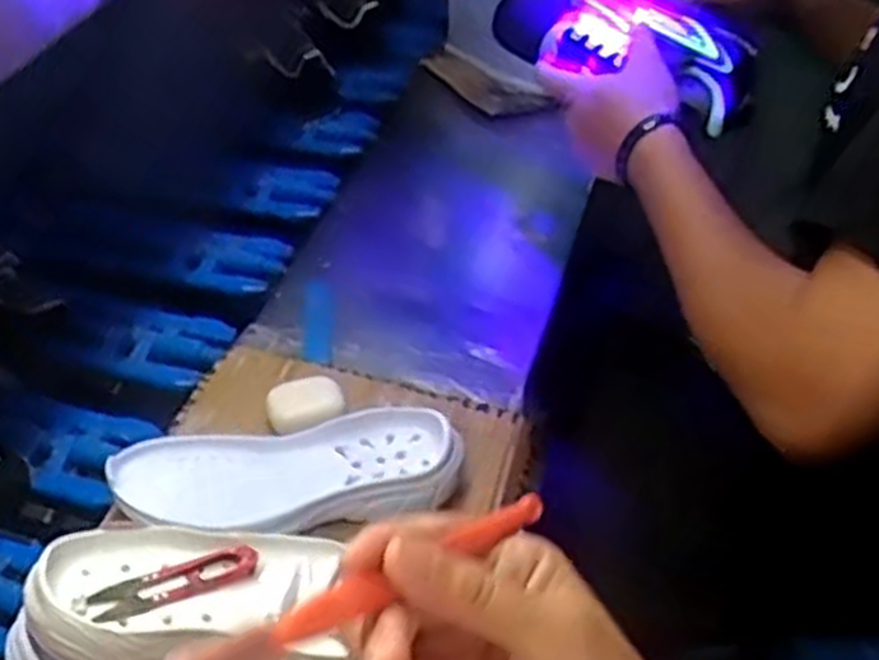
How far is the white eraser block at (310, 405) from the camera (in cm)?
74.8
